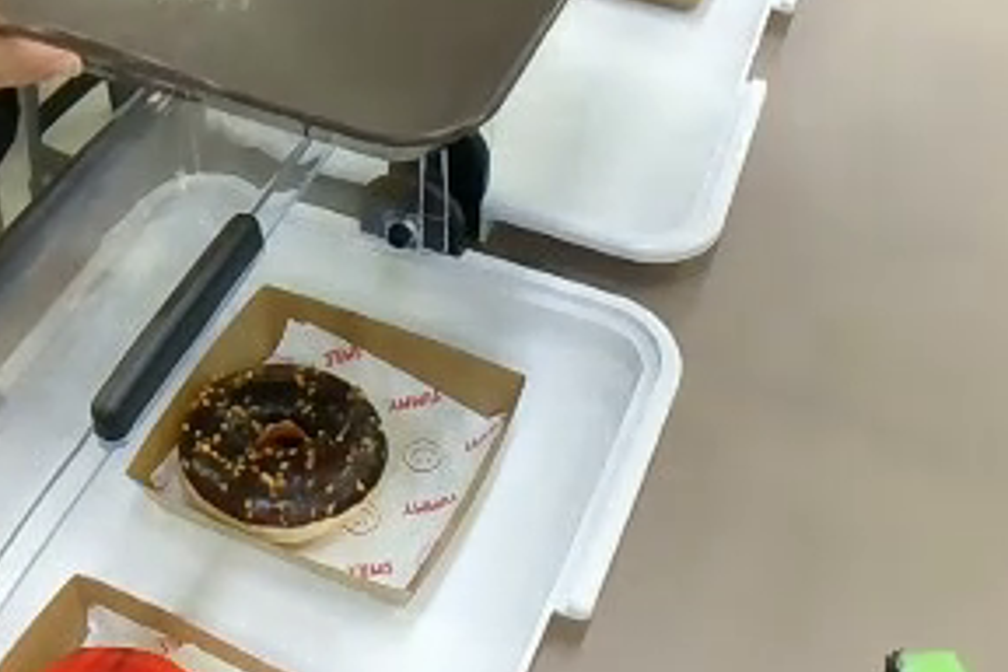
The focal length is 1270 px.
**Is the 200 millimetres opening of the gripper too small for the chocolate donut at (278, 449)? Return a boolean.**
false

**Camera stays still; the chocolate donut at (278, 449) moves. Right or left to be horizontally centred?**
right

